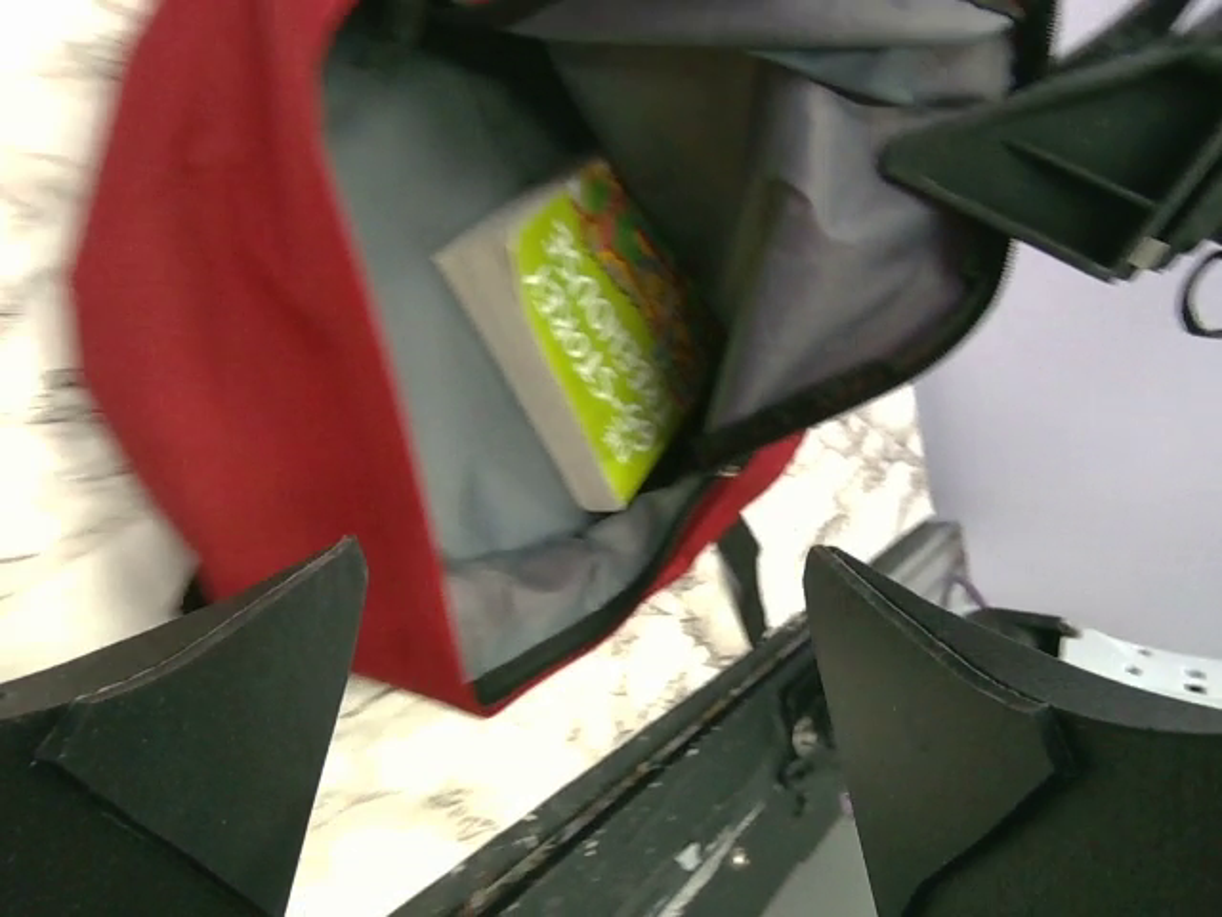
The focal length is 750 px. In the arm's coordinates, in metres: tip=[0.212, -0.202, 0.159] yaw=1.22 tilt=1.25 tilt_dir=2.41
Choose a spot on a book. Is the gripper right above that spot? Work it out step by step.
Book: at (583, 310)
Where the gripper would land: (258, 584)
Offset right in the picture ~ 0.103 m
Offset up in the picture ~ 0.117 m
Picture right, in the arm's axes = (cos(yaw), sin(yaw)) = (cos(1.22), sin(1.22)) = (0.344, 0.939)
Picture up, in the arm's axes = (-sin(yaw), cos(yaw)) = (-0.939, 0.344)
Move = offset right * picture right + offset up * picture up = 0.103 * (0.344, 0.939) + 0.117 * (-0.939, 0.344) = (-0.074, 0.137) m
New position = tip + move = (0.212, -0.202) + (-0.074, 0.137) = (0.138, -0.065) m
Length of the move = sqrt((-0.074)**2 + 0.137**2) = 0.156 m
Lined up (within 0.02 m)? 0.156 >= 0.02, so no
